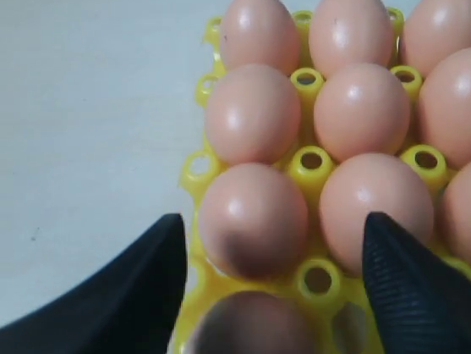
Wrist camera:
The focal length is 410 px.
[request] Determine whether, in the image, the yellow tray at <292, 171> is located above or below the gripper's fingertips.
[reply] The yellow tray at <292, 171> appears above the gripper's fingertips in the image.
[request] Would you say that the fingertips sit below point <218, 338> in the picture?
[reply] No.
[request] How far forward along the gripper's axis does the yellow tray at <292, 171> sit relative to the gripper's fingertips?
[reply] 2.3 inches in the pointing direction.
